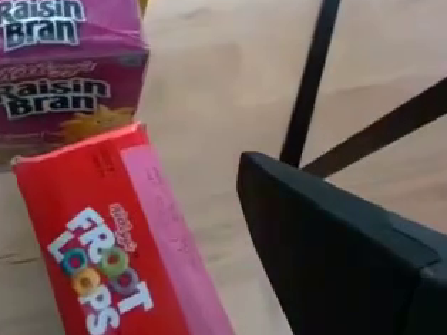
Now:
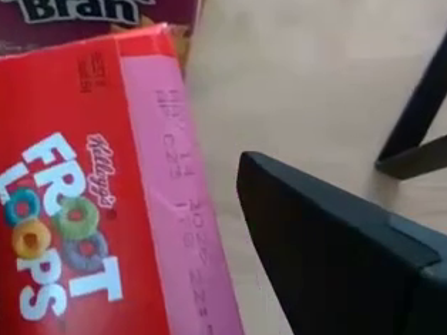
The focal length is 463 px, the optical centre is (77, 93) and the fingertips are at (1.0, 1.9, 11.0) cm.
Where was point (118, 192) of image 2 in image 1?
[137, 240]
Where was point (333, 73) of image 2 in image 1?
[230, 119]
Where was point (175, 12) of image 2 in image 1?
[126, 100]
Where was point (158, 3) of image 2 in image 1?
[113, 96]
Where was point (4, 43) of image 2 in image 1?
out of view
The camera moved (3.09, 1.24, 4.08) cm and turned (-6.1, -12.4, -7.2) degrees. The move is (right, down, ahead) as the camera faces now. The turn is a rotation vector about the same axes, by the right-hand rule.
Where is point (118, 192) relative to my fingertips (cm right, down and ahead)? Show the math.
In image 1: (137, 240)
Lens distortion: small
With the camera's turn undone = (137, 240) rotated by (6.1, 12.4, 7.2) degrees = (223, 206)
Shift in x = 223 − 118 = 105 px
Pixels from centre = 223 − 77 = 146 px
Depth = (focal length × move right − pixels from centre × move ahead) / shift = (463 × 3.09 − 146 × 4.08) / 105 = (1430.67 − 595.68) / 105 = 834.99 / 105 = 8.0 cm
Right of the camera = (x − centre x) × depth / focal length = (118 − 77) × 8.0 / 463 = 0.7 cm
Down from the camera = (y − centre y) × depth / focal length = (192 − 93) × 8.0 / 463 = 1.7 cm
Offset = (right, down, depth) − fingertips = (0.7, 1.7, 8.0) − (1.0, 1.9, 11.0) = (-0.3, -0.2, -3.0) cm
Is that point where the fingertips would close? maybe
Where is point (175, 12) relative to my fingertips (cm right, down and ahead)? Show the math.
In image 1: (126, 100)
Lens distortion: small
With the camera's turn undone = (126, 100) rotated by (6.1, 12.4, 7.2) degrees = (233, 63)
Shift in x = 233 − 175 = 58 px
Pixels from centre = 233 − 77 = 156 px
Depth = (focal length × move right − pixels from centre × move ahead) / shift = (463 × 3.09 − 156 × 4.08) / 58 = (1430.67 − 636.48) / 58 = 794.19 / 58 = 13.7 cm
Right of the camera = (x − centre x) × depth / focal length = (175 − 77) × 13.7 / 463 = 2.9 cm
Down from the camera = (y − centre y) × depth / focal length = (12 − 93) × 13.7 / 463 = -2.4 cm
Offset = (right, down, depth) − fingertips = (2.9, -2.4, 13.7) − (1.0, 1.9, 11.0) = (1.9, -4.3, 2.7) cm
Is that point where the fingertips would close? no
